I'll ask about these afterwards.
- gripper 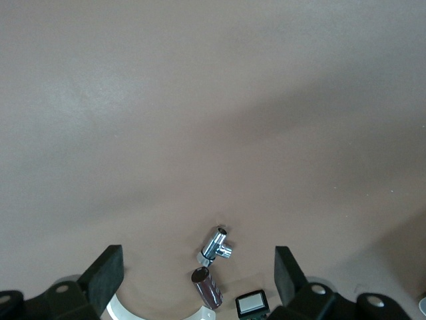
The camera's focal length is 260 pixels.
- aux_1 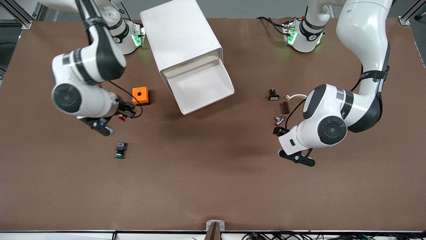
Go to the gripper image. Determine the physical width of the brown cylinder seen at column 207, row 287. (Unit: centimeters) 2.9 cm.
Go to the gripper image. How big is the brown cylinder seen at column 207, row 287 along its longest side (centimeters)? 6.8 cm.
